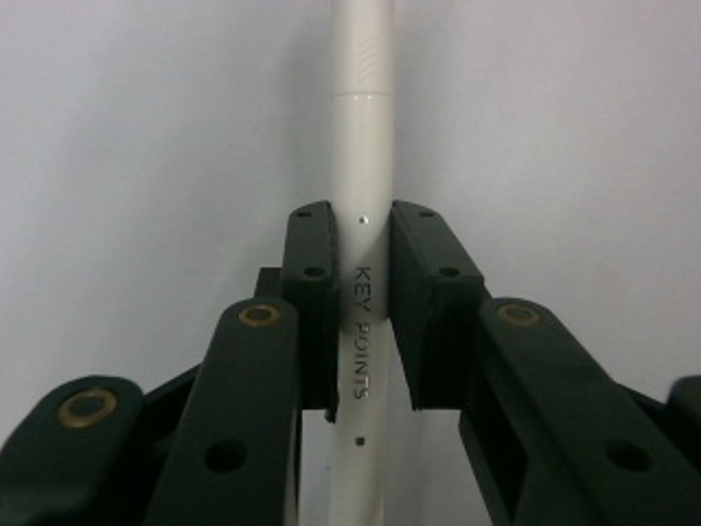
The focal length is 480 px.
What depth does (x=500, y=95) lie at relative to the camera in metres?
0.123

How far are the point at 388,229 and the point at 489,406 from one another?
1.71 inches

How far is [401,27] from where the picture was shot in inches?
4.83

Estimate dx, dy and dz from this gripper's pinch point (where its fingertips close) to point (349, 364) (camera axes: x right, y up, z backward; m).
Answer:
(-0.005, -0.020, 0.011)

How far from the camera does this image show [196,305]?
0.130 m

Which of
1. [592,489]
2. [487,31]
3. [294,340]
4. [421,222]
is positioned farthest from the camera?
[487,31]

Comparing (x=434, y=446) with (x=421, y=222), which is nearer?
(x=421, y=222)

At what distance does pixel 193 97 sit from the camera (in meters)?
0.125

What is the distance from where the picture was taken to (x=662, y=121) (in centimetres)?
12.3

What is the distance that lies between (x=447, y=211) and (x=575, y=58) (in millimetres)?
49

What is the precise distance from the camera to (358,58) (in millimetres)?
96

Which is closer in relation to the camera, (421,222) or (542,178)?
(421,222)

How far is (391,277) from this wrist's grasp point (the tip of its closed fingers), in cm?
0.9

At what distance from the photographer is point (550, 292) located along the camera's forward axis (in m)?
0.127

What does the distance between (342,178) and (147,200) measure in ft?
0.199

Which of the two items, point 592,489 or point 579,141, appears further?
point 579,141

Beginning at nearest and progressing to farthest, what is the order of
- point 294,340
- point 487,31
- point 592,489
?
1. point 592,489
2. point 294,340
3. point 487,31

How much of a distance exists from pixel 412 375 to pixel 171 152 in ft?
0.287

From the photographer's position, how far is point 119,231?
129 millimetres

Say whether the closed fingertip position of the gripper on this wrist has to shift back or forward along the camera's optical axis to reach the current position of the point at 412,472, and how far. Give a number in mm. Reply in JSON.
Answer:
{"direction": "forward", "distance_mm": 20}

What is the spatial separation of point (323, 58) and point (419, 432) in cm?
10.4

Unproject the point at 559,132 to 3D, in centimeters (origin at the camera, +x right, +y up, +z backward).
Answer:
(5.3, 3.3, -12.4)

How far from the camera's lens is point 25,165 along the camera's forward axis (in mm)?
128

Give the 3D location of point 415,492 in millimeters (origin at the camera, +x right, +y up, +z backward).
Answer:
(18, -64, -133)

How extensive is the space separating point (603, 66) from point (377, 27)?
0.064m

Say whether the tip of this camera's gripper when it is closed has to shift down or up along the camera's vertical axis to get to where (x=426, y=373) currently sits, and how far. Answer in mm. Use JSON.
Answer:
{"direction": "down", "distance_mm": 17}

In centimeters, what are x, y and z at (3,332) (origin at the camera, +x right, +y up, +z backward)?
(-10.1, -2.0, -13.2)
